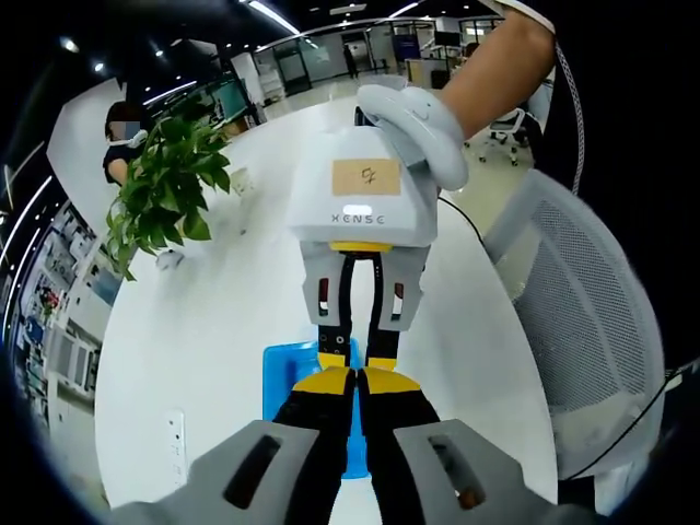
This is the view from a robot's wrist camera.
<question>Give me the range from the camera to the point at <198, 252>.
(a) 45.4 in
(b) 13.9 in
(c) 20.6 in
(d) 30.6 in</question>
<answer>c</answer>
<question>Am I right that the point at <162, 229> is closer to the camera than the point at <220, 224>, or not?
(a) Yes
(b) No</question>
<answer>a</answer>
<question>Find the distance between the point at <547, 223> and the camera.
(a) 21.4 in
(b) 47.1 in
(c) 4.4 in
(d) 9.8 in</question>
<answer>d</answer>
